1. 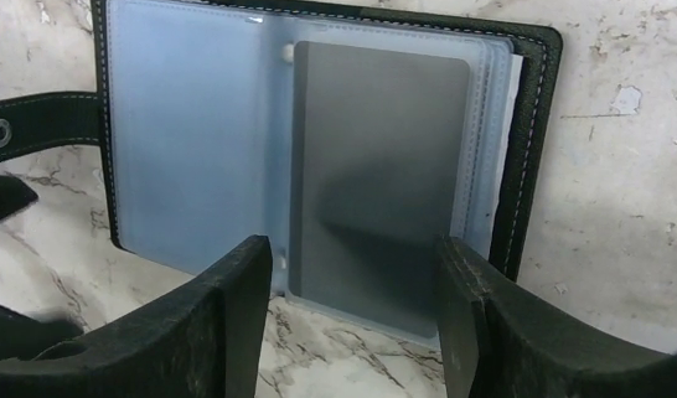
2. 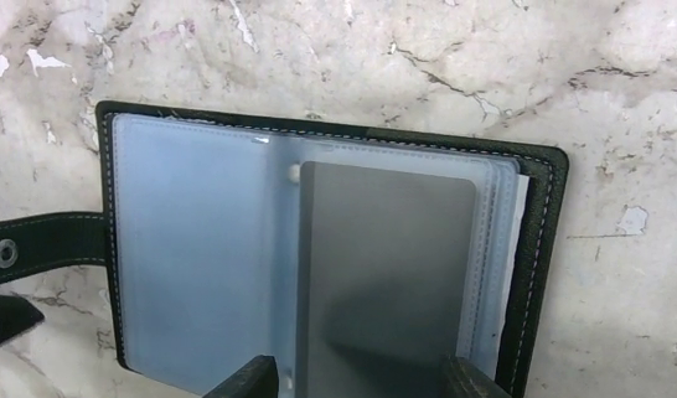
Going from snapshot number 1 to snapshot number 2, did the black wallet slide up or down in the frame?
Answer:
down
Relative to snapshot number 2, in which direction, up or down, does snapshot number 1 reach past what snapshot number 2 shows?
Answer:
down
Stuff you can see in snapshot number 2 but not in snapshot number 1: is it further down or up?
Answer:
up
